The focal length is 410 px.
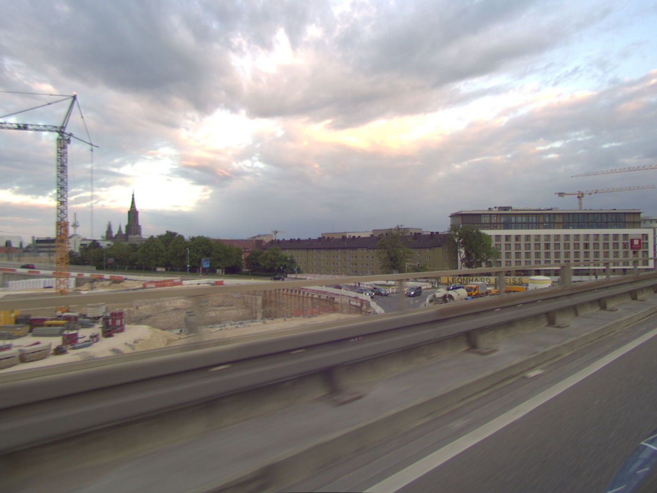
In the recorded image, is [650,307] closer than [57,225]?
Yes

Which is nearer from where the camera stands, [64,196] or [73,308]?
[64,196]

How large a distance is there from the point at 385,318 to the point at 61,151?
5499cm

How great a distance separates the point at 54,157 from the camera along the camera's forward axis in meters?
62.7

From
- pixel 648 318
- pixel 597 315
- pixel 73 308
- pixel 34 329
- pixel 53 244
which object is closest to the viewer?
pixel 597 315

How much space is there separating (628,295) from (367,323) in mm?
54730

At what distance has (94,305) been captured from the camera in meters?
62.3

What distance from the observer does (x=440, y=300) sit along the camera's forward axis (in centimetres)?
7647

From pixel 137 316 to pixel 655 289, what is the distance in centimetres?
8241

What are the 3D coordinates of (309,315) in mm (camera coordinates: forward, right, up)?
(71275, -3277, -11628)

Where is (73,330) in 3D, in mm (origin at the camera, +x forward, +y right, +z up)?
(47082, -29421, -9289)

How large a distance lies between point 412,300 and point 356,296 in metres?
10.5

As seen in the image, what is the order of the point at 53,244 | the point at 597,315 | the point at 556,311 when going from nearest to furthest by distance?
the point at 556,311, the point at 597,315, the point at 53,244

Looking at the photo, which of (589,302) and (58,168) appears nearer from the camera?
(589,302)

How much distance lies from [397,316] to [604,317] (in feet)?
172

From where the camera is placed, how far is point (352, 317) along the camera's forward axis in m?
63.9

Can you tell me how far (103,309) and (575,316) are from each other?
83.6m

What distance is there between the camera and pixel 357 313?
67.7m

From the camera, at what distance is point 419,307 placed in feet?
226

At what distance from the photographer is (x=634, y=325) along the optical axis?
750 centimetres

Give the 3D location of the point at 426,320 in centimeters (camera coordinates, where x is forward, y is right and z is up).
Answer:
(5614, 1346, -974)

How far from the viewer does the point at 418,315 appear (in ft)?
195

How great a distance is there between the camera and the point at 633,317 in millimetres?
7682
